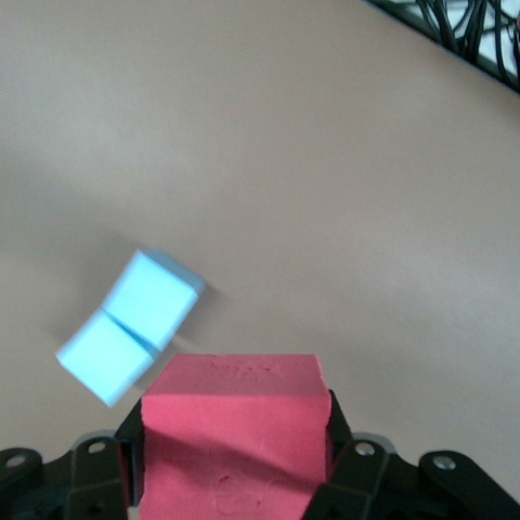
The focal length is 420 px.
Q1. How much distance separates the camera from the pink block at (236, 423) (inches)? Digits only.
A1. 5.2

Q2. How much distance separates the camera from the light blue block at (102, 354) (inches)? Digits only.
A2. 14.4

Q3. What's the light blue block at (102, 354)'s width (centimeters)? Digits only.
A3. 6.5

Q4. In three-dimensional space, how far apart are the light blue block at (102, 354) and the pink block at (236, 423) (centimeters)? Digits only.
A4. 27.0

